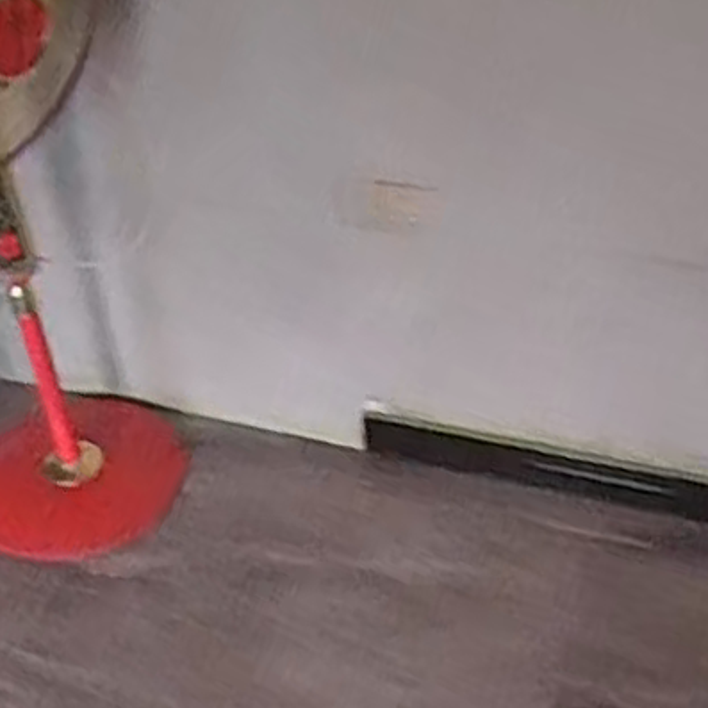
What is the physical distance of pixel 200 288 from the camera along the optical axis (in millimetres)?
1897

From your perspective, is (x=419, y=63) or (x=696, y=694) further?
(x=696, y=694)

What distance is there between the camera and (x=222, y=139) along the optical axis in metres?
1.669

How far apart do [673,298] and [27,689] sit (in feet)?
3.843

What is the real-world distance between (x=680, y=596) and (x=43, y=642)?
105.3 centimetres

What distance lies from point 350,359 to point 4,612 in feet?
2.445

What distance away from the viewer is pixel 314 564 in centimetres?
184.4

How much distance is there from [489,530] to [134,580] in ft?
2.049

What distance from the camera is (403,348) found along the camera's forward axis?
2.008 m

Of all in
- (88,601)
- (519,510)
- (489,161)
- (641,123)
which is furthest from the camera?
(519,510)

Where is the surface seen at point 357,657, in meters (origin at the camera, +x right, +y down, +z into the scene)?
(0.004, 0.467, 1.700)

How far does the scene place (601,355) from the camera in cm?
190.8

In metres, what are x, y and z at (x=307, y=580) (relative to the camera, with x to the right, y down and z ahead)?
(-0.078, 0.376, 1.820)

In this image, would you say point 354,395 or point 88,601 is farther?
point 354,395

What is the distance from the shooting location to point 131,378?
6.674 feet

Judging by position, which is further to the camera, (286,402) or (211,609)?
(286,402)

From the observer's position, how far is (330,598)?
178.3 cm

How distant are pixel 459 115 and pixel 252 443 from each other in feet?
2.676

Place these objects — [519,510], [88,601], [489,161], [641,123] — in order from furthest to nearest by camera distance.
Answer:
[519,510] > [88,601] > [489,161] > [641,123]

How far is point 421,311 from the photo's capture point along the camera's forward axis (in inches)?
76.04

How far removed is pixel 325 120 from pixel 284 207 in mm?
213

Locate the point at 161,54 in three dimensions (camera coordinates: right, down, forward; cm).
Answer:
(-28.0, -43.6, 155.1)

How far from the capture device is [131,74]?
1.583 m
